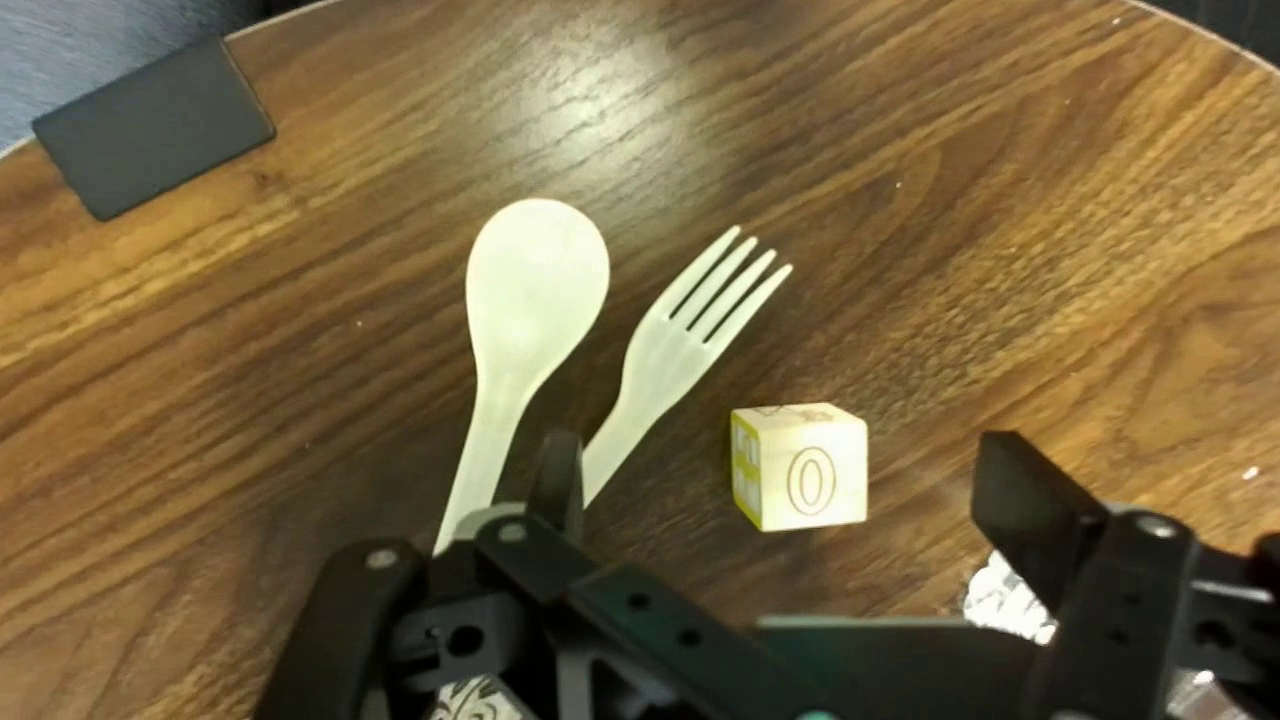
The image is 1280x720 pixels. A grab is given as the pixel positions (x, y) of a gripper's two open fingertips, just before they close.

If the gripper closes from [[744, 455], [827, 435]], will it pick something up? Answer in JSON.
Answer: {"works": false, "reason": "too_narrow"}

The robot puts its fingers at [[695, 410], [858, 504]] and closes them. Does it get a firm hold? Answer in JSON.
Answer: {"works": true}

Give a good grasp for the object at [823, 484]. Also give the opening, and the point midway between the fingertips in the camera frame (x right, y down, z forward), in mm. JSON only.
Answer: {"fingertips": [[664, 529], [904, 371]], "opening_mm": 87, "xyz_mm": [42, 26, 221]}

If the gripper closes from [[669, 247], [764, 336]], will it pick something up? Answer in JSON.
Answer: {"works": true}

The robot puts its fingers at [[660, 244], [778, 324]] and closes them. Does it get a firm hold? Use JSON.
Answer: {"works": true}

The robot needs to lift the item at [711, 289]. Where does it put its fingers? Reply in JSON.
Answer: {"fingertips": [[577, 478], [796, 265]]}

